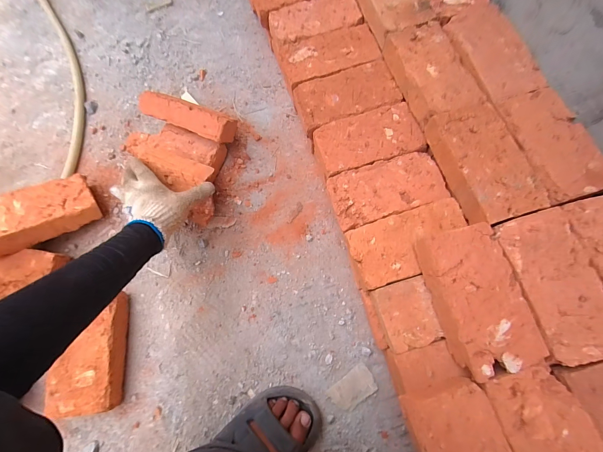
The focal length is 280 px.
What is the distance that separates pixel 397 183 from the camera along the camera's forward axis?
49.9cm

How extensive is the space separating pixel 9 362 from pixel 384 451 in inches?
20.73

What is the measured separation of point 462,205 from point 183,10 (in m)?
0.877

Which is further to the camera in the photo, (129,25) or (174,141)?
(129,25)

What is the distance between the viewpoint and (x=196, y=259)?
574mm

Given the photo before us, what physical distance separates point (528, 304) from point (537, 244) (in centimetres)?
8.7

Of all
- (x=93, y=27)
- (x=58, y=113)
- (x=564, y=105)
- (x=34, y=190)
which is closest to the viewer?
(x=564, y=105)

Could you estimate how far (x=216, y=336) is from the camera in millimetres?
534

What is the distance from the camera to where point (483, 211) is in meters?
0.421

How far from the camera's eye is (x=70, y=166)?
0.658m

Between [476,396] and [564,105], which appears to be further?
[564,105]

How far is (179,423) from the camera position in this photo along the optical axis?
0.494 m

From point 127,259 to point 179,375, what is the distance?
27.4cm

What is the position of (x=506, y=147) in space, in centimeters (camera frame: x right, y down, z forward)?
(32.2, -12.4, 44.3)

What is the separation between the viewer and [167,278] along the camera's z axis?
56.8cm

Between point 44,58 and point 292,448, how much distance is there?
1104mm

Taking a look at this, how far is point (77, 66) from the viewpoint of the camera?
73.8cm

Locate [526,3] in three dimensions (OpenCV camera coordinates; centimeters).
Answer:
(37.6, -37.2, 47.2)

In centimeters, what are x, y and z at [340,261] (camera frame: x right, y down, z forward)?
(7.8, 7.1, 56.7)

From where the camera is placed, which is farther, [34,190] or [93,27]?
[93,27]

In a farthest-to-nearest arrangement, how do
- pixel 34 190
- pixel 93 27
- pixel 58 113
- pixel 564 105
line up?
1. pixel 93 27
2. pixel 58 113
3. pixel 34 190
4. pixel 564 105

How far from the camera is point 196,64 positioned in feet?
2.391

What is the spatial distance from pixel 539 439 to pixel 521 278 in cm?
19.6
